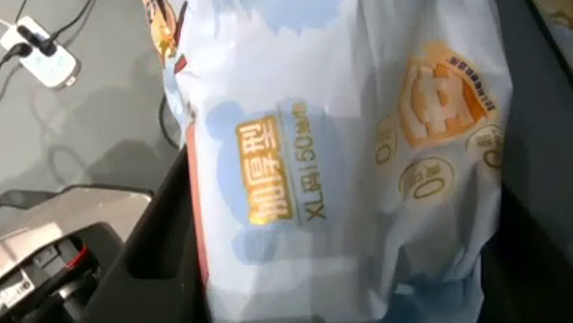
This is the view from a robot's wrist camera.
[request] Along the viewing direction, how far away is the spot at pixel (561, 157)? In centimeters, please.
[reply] Somewhere near 21.0 centimeters.
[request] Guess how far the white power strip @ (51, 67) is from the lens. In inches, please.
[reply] Somewhere near 47.9 inches.
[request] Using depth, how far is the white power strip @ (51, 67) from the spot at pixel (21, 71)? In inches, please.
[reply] About 3.1 inches.
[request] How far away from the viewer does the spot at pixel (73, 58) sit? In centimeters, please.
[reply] It's about 122.2 centimeters away.
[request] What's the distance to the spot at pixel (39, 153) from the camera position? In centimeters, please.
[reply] 120.2 centimeters from the camera.
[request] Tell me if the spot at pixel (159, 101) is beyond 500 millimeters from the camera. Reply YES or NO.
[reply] YES
